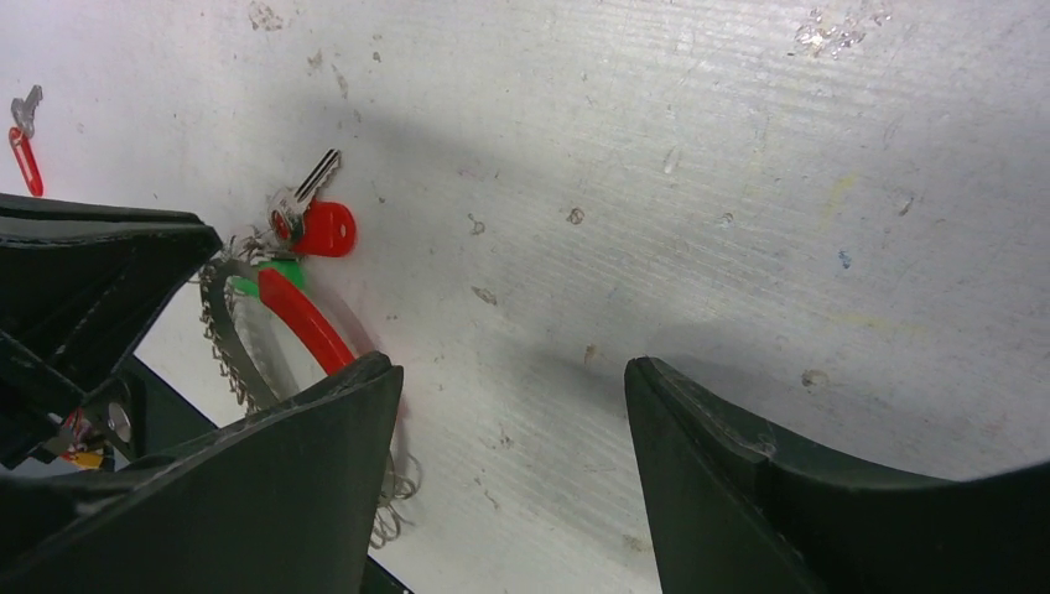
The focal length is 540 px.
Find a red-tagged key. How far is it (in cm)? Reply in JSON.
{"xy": [329, 238], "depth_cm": 21.9}
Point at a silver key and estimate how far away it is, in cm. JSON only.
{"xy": [24, 105], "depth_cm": 35.9}
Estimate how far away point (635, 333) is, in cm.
15.9
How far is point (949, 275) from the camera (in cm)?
11.6
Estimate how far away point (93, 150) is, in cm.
32.2
